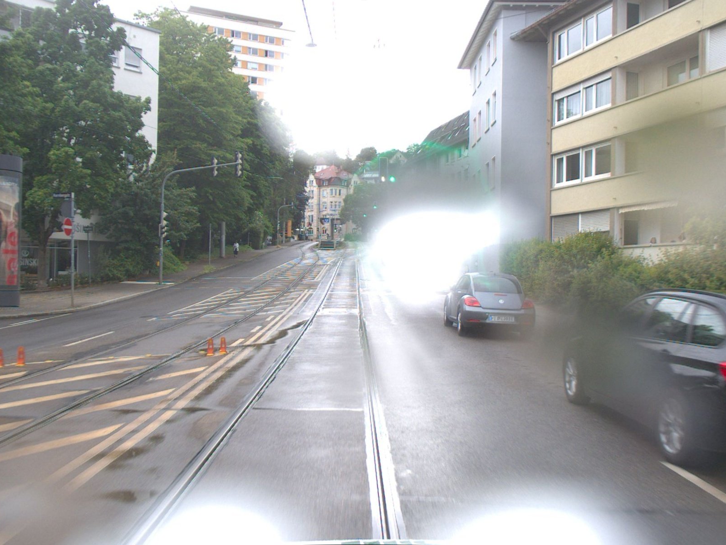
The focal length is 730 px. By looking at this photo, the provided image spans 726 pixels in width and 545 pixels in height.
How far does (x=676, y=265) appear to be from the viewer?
51.4 feet

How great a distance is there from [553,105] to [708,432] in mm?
30563

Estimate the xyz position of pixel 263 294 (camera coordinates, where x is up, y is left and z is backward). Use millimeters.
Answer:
(-898, 4222, -31117)

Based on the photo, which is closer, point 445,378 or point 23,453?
point 23,453

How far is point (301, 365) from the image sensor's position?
11432mm

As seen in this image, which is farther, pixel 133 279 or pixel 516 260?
pixel 133 279

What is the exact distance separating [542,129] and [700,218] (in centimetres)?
1934

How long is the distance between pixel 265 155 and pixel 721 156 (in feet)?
163

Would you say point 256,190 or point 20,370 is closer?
point 20,370

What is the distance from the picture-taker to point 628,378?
724 centimetres

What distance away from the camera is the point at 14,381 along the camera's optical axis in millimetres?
10009

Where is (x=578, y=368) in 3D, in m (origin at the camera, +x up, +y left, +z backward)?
(-1.12, -2.65, -9.01)

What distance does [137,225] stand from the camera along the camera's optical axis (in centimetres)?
4327

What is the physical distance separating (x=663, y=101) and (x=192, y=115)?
114 ft

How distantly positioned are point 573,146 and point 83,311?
21.5m

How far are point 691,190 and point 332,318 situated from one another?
14144mm

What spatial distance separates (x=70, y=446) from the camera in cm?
635

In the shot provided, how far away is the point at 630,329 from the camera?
7.95m

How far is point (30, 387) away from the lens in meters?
9.58

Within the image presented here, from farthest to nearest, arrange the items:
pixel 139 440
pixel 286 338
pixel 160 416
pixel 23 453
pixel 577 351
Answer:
pixel 286 338 → pixel 577 351 → pixel 160 416 → pixel 139 440 → pixel 23 453

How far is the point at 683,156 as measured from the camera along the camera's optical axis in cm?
2895

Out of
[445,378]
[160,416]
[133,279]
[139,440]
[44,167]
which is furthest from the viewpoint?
[133,279]

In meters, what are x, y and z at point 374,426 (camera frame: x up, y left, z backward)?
(-1.44, -0.11, -7.20)
